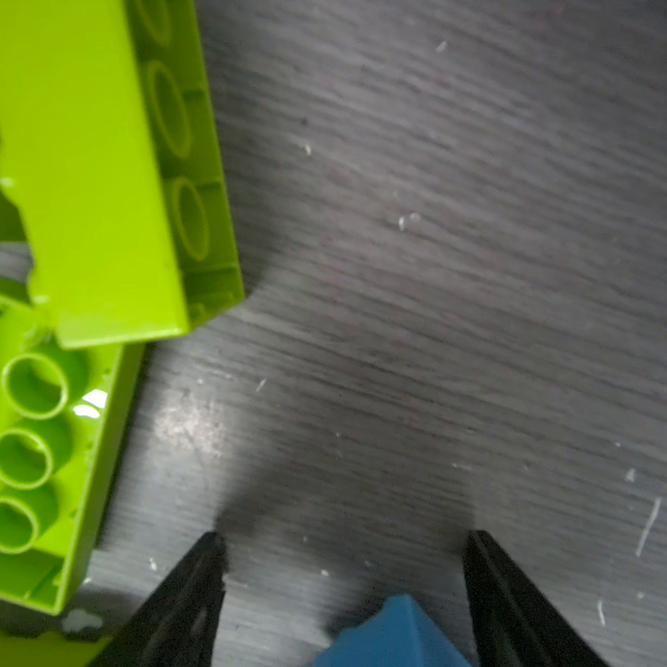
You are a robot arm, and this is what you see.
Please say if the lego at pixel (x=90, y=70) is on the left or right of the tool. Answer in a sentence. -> In the photo, the lego at pixel (x=90, y=70) is found to the left of the gripper.
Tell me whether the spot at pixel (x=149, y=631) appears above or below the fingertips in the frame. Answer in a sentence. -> The spot at pixel (x=149, y=631) appears below the fingertips in the frame.
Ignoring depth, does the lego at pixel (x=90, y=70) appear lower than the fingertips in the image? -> No.
